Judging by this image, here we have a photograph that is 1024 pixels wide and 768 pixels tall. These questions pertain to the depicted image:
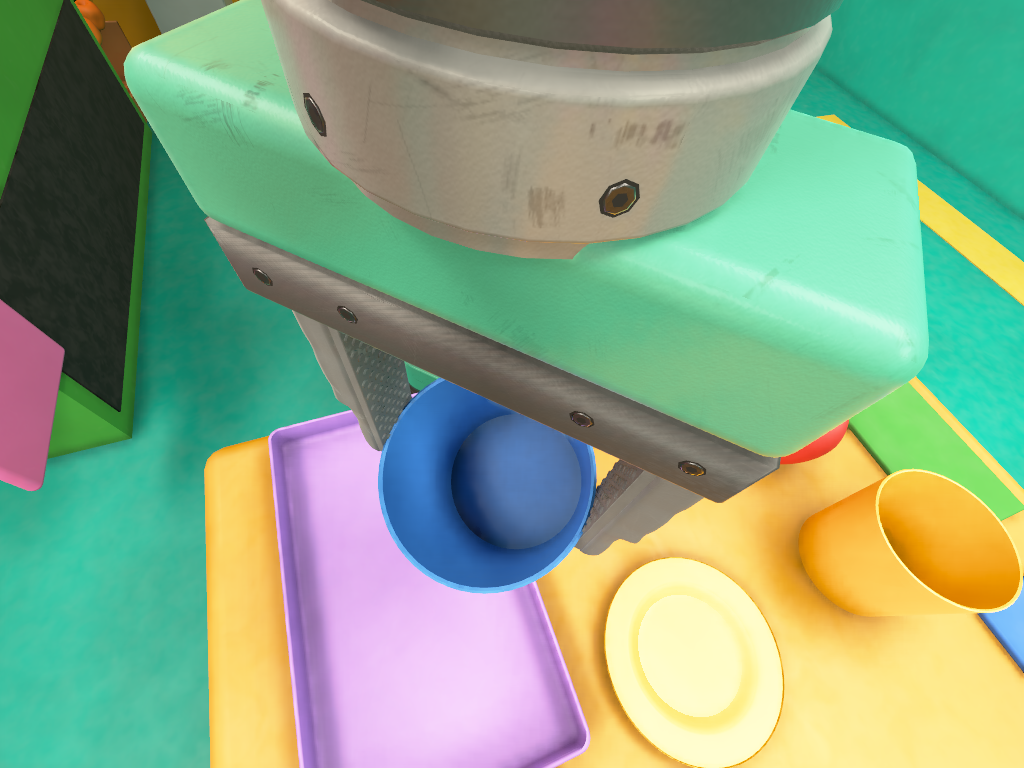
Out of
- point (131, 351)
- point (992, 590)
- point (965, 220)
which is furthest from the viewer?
point (965, 220)

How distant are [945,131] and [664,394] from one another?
3.423m

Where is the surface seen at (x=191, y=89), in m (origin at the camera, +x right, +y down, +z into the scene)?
(-0.043, -0.040, 0.060)

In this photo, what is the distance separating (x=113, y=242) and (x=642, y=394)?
6.029 ft

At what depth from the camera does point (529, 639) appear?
348mm

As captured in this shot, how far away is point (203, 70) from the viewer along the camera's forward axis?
0.060 m

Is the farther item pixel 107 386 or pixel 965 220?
pixel 965 220

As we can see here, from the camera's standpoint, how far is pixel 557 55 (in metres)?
0.034

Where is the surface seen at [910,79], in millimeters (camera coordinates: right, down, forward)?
(2138, -1634, 2392)

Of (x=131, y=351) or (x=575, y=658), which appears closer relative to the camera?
(x=575, y=658)

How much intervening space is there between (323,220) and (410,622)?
0.354m

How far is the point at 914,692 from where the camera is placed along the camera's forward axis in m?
0.355

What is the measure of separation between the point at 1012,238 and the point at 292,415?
3108 millimetres

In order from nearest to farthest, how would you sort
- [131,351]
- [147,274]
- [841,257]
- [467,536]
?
1. [841,257]
2. [467,536]
3. [131,351]
4. [147,274]

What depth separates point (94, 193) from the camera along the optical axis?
1.326 m

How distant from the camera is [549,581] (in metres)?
0.375

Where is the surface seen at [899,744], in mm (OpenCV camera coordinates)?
(292, 271, 336)

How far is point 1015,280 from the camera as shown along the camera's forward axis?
187.2cm

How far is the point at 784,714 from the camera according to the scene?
339 millimetres

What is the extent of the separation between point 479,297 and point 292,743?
38.3cm

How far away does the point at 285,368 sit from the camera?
4.444 ft

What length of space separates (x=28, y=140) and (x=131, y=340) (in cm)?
52.5

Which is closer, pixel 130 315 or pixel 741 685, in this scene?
pixel 741 685
